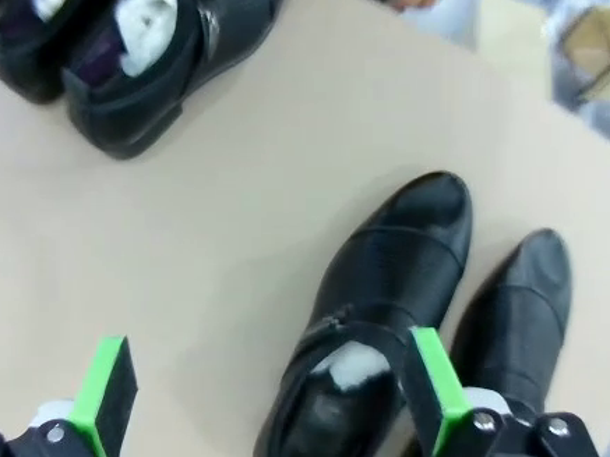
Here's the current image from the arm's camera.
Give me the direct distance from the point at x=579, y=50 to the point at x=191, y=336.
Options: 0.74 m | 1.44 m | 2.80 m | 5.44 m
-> 1.44 m
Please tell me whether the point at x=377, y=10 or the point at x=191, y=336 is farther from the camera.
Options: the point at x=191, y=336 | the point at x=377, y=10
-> the point at x=377, y=10
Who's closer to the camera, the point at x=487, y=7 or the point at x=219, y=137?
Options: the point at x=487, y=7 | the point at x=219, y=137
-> the point at x=219, y=137
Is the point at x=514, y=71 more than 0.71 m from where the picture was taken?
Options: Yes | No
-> Yes
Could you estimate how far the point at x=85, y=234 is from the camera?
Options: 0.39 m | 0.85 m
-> 0.39 m
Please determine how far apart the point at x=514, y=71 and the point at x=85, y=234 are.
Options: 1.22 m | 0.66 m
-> 1.22 m
